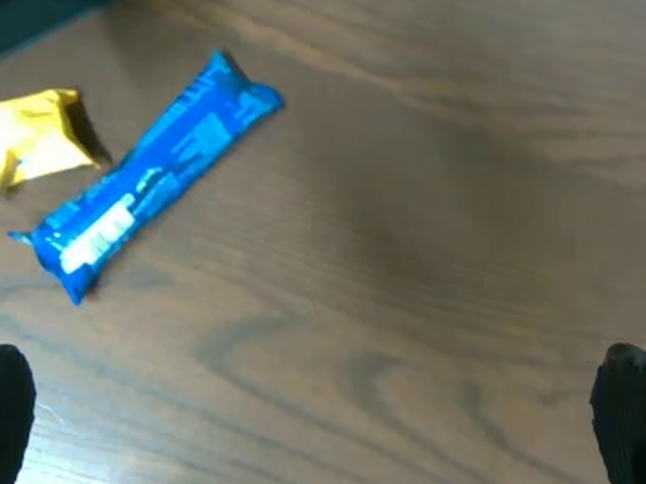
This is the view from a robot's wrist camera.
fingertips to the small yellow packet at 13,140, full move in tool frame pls The TCP reaches the small yellow packet at 13,140 after a tool-frame translation of 7.0 inches to the left, 2.2 inches down and 10.2 inches forward.
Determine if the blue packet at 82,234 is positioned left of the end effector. Yes
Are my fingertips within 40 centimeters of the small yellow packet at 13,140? Yes
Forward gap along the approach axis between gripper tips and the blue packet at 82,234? The fingertips would draw level with the blue packet at 82,234 after a forward move of 8.5 inches.
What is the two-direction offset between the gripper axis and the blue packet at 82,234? The sideways and vertical offset from the gripper's axis to the blue packet at 82,234 is 5.0 inches to the left and 3.8 inches down.
